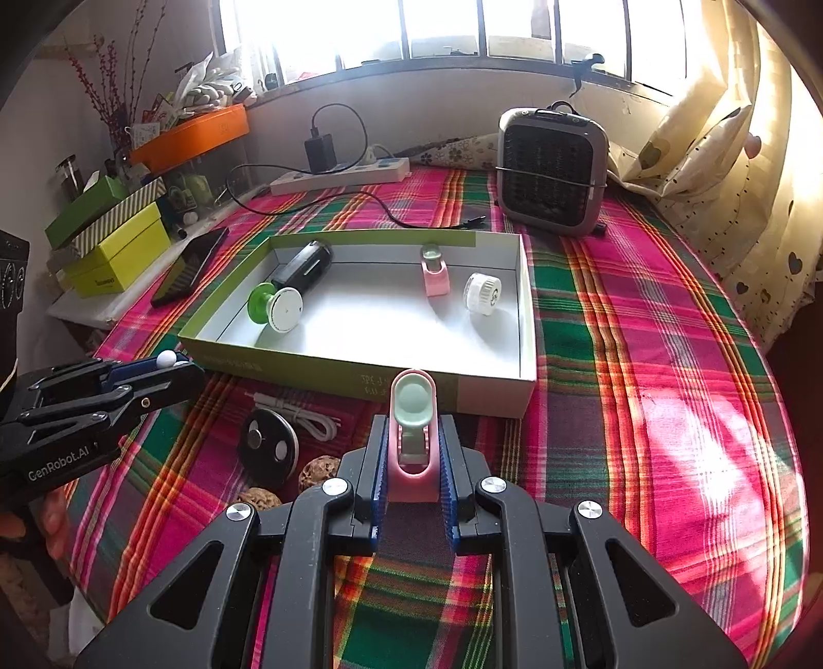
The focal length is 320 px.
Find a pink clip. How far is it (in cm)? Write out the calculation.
Position in the image: (415, 451)
Endpoints: (388, 435), (438, 435)
Span in the image = 438 − 388 = 50 px
Real span ≈ 1.7 cm
Distance = focal length × real span / span in the image = 320 × 1.7 / 50 = 10.9 cm
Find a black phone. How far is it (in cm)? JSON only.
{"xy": [186, 270], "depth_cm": 32.6}
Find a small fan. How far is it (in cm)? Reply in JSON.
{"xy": [553, 154], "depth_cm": 24.4}
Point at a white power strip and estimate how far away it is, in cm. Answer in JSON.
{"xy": [390, 170], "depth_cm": 44.7}
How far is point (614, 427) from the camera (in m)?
0.151
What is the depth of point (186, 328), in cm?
19.8
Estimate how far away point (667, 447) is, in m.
0.134
